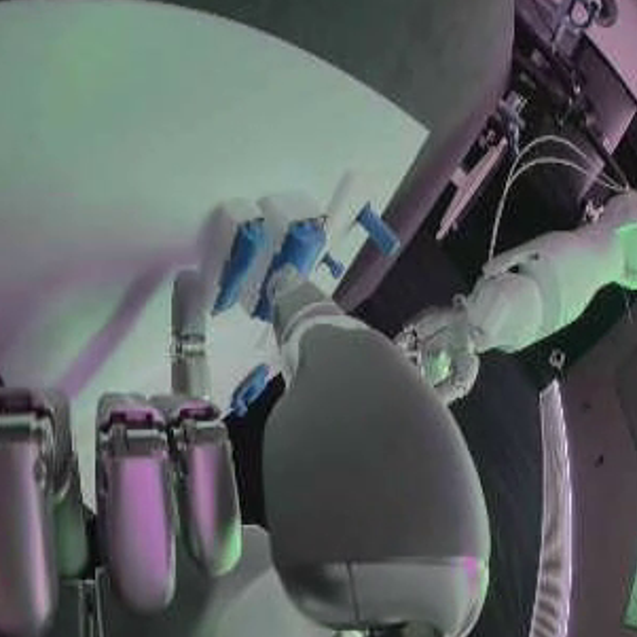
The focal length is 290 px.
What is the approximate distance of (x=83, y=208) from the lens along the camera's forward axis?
2.73 inches

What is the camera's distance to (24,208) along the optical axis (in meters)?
0.050

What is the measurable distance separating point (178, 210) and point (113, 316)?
0.050m

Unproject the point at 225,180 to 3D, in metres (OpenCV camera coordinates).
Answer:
(-0.040, -0.051, 0.121)

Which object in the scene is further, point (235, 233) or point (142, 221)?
point (235, 233)

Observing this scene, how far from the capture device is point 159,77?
6.8 cm

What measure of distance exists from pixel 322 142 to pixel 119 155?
0.118m

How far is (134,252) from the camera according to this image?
0.326ft

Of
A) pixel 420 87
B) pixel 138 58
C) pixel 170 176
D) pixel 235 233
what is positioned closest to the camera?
pixel 138 58

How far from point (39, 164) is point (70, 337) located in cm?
6.7

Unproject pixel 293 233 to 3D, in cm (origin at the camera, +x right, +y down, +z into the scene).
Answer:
(-1.3, -3.7, 15.4)

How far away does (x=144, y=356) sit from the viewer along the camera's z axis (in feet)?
0.476

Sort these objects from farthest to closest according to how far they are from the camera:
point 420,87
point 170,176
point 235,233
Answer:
point 420,87, point 235,233, point 170,176

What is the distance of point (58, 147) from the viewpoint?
0.171 ft

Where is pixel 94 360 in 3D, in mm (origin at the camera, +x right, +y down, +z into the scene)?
(-110, 14, 110)

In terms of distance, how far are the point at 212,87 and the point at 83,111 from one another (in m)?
0.046

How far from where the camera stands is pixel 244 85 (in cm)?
9.7

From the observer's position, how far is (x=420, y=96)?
23.0 centimetres

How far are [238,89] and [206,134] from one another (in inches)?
0.74

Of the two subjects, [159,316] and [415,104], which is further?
[415,104]

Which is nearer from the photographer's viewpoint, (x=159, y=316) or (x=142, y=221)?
(x=142, y=221)

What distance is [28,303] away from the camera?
64 millimetres
